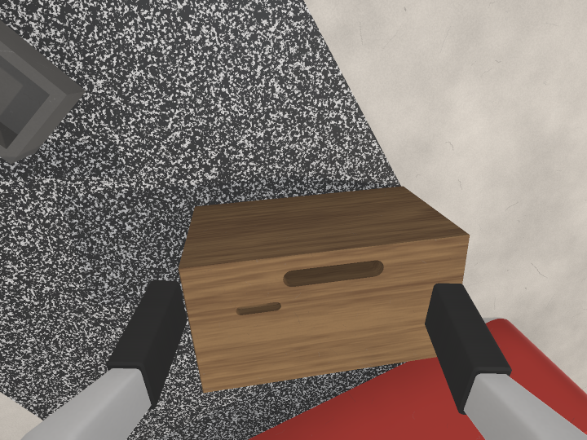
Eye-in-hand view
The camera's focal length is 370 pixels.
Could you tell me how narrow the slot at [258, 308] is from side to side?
0.005 metres.
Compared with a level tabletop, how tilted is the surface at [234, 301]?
0°.
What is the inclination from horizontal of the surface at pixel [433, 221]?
90°.
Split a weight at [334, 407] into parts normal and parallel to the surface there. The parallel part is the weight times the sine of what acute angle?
90°.
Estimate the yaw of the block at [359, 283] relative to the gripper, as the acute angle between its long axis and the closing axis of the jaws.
3°.
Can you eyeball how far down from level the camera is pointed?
66°.
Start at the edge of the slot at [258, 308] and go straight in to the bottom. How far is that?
0.004 metres.
